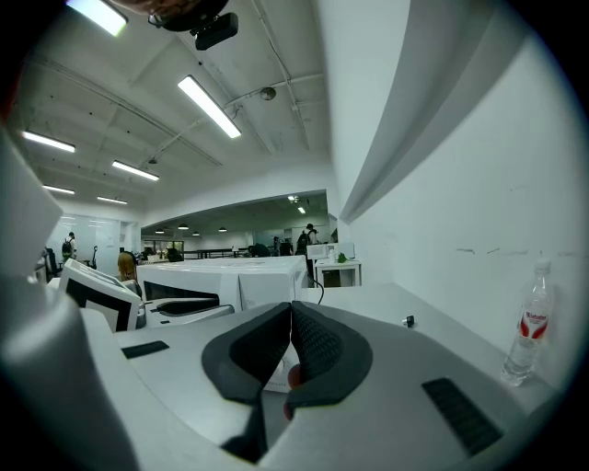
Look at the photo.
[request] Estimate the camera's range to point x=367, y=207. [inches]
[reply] 48.9 in
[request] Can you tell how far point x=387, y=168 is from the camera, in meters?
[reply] 0.706 m
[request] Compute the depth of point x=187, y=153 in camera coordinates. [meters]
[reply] 2.708 m
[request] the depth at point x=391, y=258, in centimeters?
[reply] 80.2 cm
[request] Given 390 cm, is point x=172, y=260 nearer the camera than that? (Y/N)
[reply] Y
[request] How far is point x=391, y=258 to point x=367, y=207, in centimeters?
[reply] 60.8 cm
